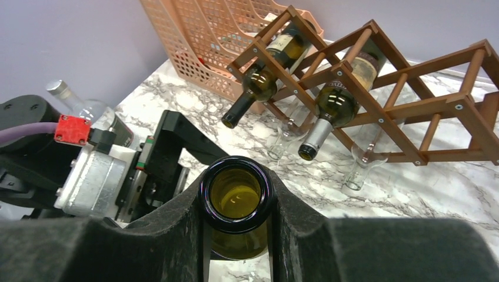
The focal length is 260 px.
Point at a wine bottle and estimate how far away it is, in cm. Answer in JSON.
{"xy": [236, 195], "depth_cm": 12.7}
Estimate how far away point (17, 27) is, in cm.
56.1
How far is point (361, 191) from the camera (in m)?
0.50
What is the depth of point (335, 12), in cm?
69.6
